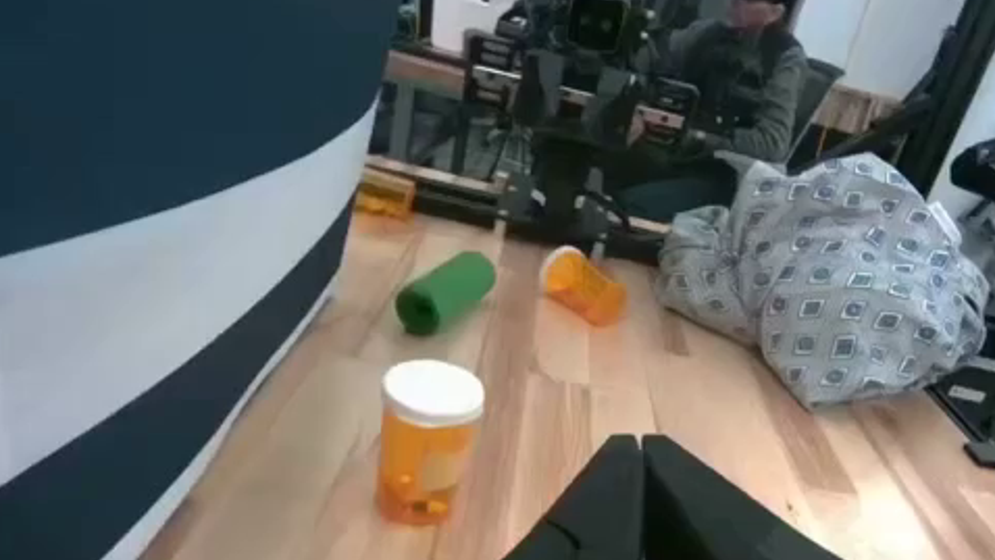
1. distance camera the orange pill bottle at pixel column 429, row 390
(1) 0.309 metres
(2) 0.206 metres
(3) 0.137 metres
(1)
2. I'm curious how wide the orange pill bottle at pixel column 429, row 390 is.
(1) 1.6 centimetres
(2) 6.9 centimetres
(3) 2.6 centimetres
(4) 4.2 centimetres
(4)
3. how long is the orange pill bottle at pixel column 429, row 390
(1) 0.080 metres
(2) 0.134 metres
(1)
